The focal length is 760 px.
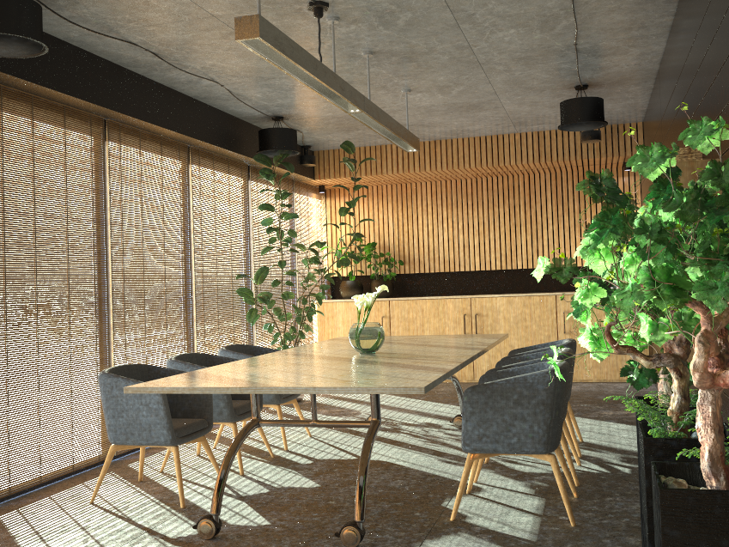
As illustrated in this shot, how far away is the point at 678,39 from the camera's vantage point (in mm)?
5663

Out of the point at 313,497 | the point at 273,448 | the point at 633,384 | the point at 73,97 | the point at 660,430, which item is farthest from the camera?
the point at 273,448

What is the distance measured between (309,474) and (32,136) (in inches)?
135

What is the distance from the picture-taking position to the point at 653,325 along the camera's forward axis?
2429mm

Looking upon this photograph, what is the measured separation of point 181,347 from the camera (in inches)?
316

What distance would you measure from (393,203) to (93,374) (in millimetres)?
6441

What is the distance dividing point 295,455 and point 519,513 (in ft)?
8.26

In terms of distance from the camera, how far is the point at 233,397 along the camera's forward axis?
677cm

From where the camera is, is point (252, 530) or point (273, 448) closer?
point (252, 530)

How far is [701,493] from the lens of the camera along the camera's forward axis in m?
2.04

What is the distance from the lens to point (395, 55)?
669cm

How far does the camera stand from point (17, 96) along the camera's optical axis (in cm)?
589

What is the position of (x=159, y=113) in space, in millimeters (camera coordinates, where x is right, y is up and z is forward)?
(-1965, 1531, 7330)

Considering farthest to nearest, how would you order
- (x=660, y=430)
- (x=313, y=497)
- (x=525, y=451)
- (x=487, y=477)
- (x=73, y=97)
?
1. (x=73, y=97)
2. (x=487, y=477)
3. (x=313, y=497)
4. (x=525, y=451)
5. (x=660, y=430)

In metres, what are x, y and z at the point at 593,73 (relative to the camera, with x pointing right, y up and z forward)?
(2.28, 1.99, 7.47)

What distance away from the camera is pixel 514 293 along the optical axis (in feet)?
38.0

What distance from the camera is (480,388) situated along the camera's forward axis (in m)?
4.64

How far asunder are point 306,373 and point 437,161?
254 inches

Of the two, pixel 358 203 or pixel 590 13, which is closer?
pixel 590 13

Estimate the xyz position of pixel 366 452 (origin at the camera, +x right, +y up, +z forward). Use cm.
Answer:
(1, -106, 452)

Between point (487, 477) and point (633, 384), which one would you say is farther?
point (487, 477)

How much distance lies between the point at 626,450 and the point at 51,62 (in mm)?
5595

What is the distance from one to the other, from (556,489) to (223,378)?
243 cm
